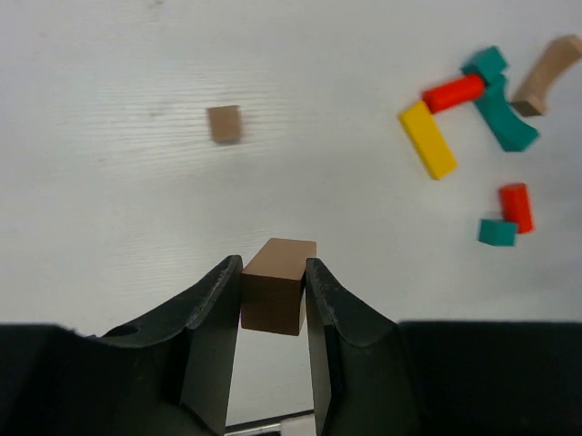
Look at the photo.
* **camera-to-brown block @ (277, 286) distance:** 134 mm
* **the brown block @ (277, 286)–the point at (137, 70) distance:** 256 mm
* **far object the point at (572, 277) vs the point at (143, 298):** the point at (572, 277)
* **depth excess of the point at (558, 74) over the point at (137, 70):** 58 mm
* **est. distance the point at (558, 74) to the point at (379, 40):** 192 mm
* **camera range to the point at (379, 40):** 330 mm
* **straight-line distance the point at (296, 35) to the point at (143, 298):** 280 mm
